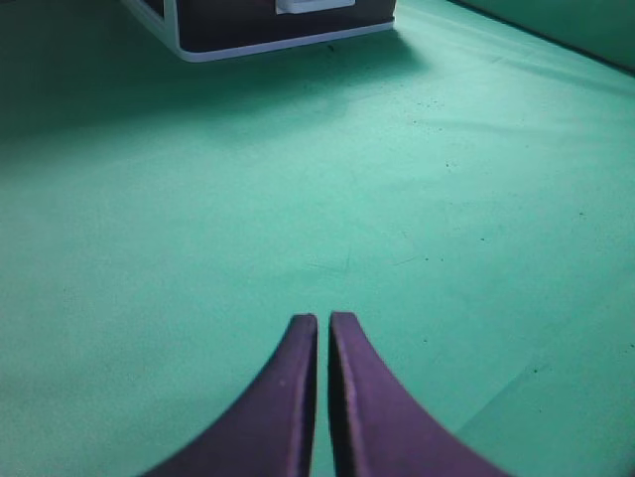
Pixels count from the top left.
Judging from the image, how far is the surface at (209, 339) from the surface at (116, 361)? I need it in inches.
2.1 in.
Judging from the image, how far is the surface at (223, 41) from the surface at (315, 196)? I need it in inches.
10.8 in.
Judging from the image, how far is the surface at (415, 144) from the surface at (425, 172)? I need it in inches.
1.9 in.
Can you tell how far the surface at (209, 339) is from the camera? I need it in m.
0.298 m.
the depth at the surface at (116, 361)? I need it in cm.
28.1 cm.
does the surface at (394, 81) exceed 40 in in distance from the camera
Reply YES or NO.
NO.
